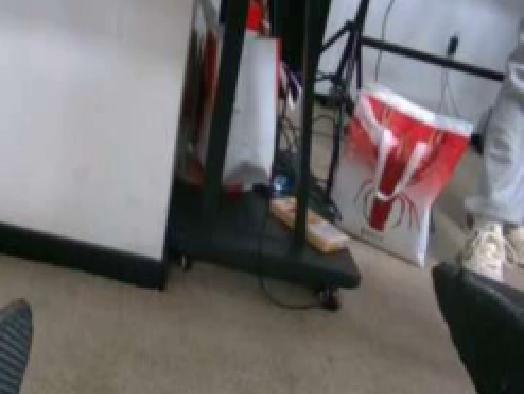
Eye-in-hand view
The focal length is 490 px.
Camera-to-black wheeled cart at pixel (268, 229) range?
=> 107.4 cm.
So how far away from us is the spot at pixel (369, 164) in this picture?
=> 134.8 cm.
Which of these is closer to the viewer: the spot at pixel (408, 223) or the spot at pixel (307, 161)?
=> The spot at pixel (307, 161).
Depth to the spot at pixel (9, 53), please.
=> 77.7 cm.
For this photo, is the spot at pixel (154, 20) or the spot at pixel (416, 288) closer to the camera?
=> The spot at pixel (154, 20).
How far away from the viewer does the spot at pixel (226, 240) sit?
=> 99.2 cm.
